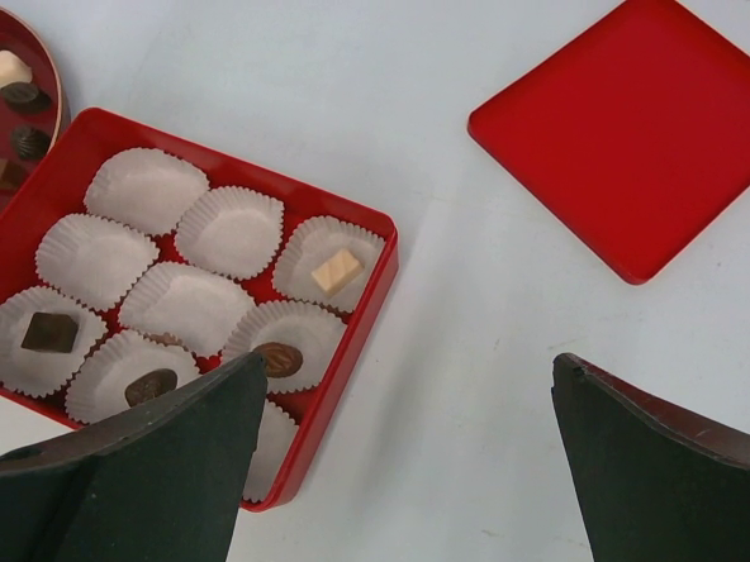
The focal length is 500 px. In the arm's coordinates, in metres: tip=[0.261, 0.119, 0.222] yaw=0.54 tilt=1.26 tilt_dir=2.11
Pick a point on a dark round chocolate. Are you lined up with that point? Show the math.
Dark round chocolate: pixel (29, 142)
Where the gripper would land, going straight down: (411, 440)
Error right in the picture: about -0.309 m
Error up in the picture: about 0.230 m
Picture right, in the arm's axes = (cos(yaw), sin(yaw)) = (cos(0.54), sin(0.54)) = (0.858, 0.514)
Picture up, in the arm's axes = (-sin(yaw), cos(yaw)) = (-0.514, 0.858)
Move = error right * picture right + error up * picture up = -0.309 * (0.858, 0.514) + 0.230 * (-0.514, 0.858) = (-0.383, 0.039) m
Goal = tip + move = (0.261, 0.119) + (-0.383, 0.039) = (-0.122, 0.158) m
Length of the move = sqrt((-0.383)^2 + 0.039^2) = 0.385 m
Lined up (within 0.02 m)? 0.385 >= 0.02, so no
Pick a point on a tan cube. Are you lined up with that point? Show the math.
Tan cube: pixel (333, 275)
Where the gripper would land, going straight down: (411, 440)
Error right in the picture: about -0.057 m
Error up in the picture: about 0.116 m
Picture right, in the arm's axes = (cos(yaw), sin(yaw)) = (cos(0.54), sin(0.54)) = (0.858, 0.514)
Picture up, in the arm's axes = (-sin(yaw), cos(yaw)) = (-0.514, 0.858)
Move = error right * picture right + error up * picture up = -0.057 * (0.858, 0.514) + 0.116 * (-0.514, 0.858) = (-0.109, 0.070) m
Goal = tip + move = (0.261, 0.119) + (-0.109, 0.070) = (0.152, 0.189) m
Length of the move = sqrt((-0.109)^2 + 0.070^2) = 0.130 m
Lined up (within 0.02 m)? 0.130 >= 0.02, so no
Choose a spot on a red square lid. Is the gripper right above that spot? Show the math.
Red square lid: pixel (640, 129)
Where the gripper would land, going straight down: (411, 440)
Error right in the picture: about 0.197 m
Error up in the picture: about 0.259 m
Picture right, in the arm's axes = (cos(yaw), sin(yaw)) = (cos(0.54), sin(0.54)) = (0.858, 0.514)
Picture up, in the arm's axes = (-sin(yaw), cos(yaw)) = (-0.514, 0.858)
Move = error right * picture right + error up * picture up = 0.197 * (0.858, 0.514) + 0.259 * (-0.514, 0.858) = (0.036, 0.323) m
Goal = tip + move = (0.261, 0.119) + (0.036, 0.323) = (0.297, 0.442) m
Length of the move = sqrt(0.036^2 + 0.323^2) = 0.325 m
Lined up (within 0.02 m)? 0.325 >= 0.02, so no
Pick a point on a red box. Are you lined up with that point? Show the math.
Red box: pixel (52, 195)
Where the gripper would land, going straight down: (411, 440)
Error right in the picture: about -0.258 m
Error up in the picture: about 0.165 m
Picture right, in the arm's axes = (cos(yaw), sin(yaw)) = (cos(0.54), sin(0.54)) = (0.858, 0.514)
Picture up, in the arm's axes = (-sin(yaw), cos(yaw)) = (-0.514, 0.858)
Move = error right * picture right + error up * picture up = -0.258 * (0.858, 0.514) + 0.165 * (-0.514, 0.858) = (-0.306, 0.009) m
Goal = tip + move = (0.261, 0.119) + (-0.306, 0.009) = (-0.045, 0.128) m
Length of the move = sqrt((-0.306)^2 + 0.009^2) = 0.306 m
Lined up (within 0.02 m)? 0.306 >= 0.02, so no
